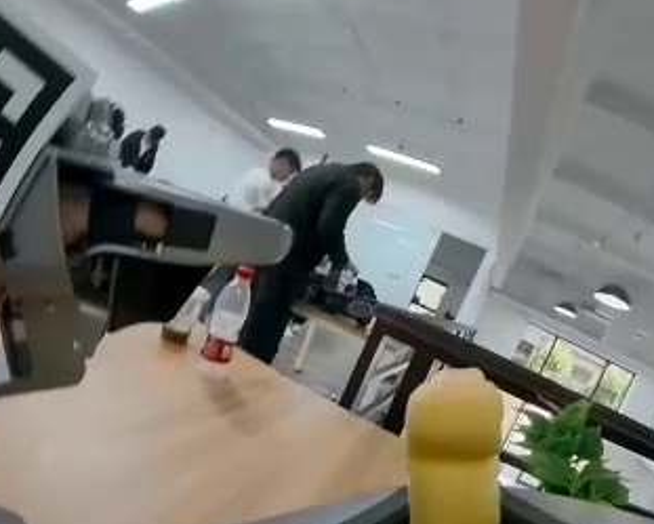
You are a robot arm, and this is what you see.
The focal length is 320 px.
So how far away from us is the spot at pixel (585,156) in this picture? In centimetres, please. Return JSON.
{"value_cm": 306.3}

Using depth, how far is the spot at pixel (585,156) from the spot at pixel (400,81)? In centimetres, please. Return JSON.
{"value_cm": 262.4}

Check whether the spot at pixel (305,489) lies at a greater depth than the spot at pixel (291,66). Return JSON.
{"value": false}

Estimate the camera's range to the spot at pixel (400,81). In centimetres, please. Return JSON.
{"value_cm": 419.1}

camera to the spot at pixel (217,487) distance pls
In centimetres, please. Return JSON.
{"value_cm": 35.0}

